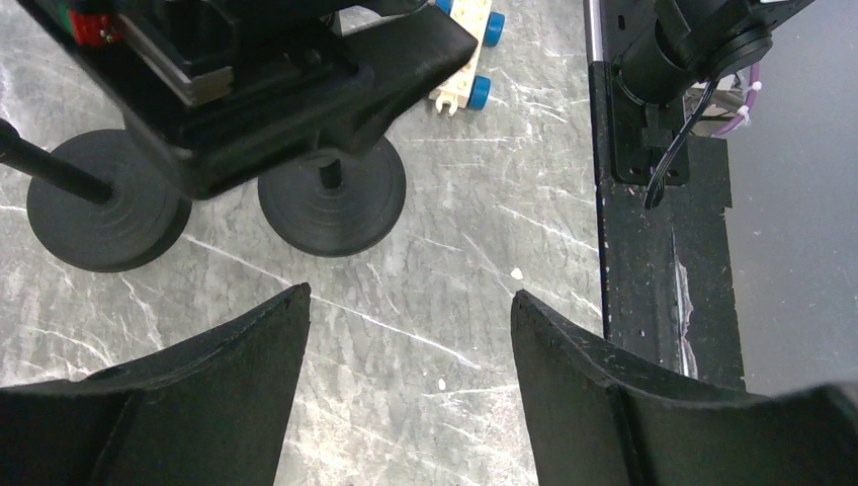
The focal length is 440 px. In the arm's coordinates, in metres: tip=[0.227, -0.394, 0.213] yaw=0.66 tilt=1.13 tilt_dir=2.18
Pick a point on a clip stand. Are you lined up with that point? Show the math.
Clip stand: at (332, 199)
Where the gripper would land, going straight down: (396, 327)
Offset right in the image ~ -0.052 m
Offset up in the image ~ 0.094 m
Image right, in the arm's axes = (cos(yaw), sin(yaw)) = (cos(0.66), sin(0.66)) = (0.790, 0.613)
Image up, in the arm's axes = (-sin(yaw), cos(yaw)) = (-0.613, 0.790)
Move = offset right * image right + offset up * image up = -0.052 * (0.790, 0.613) + 0.094 * (-0.613, 0.790) = (-0.099, 0.042) m
Target = tip + move = (0.227, -0.394) + (-0.099, 0.042) = (0.128, -0.352) m
Distance to move = sqrt((-0.099)**2 + 0.042**2) = 0.108 m
Lined up (within 0.02 m)? 0.108 >= 0.02, so no
